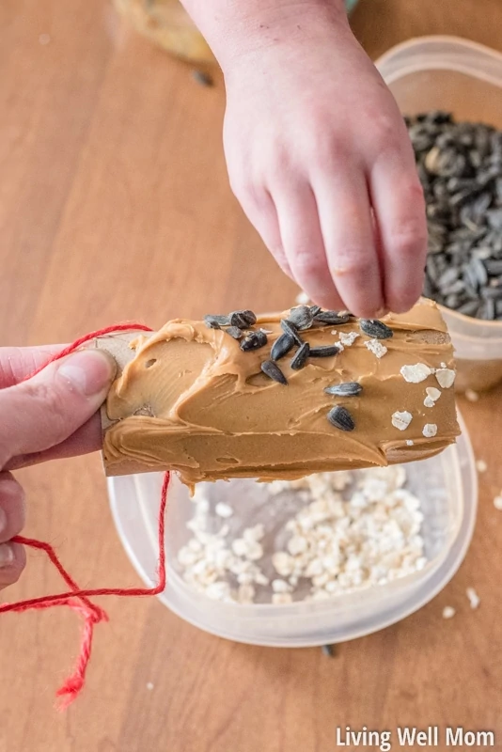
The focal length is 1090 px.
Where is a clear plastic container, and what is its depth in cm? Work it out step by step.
Position in the image: (320, 616)
Edge pixels: (133, 562), (466, 545)
Size in the image = √((466 - 133)² + (562 - 545)²) = 333 px
True size ≈ 13.0 cm
Depth = focal length · true size / size in the image = 1090 · 13.0 / 333 = 42.6 cm
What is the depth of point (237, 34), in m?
0.351
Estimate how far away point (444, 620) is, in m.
0.427
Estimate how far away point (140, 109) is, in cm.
51.0
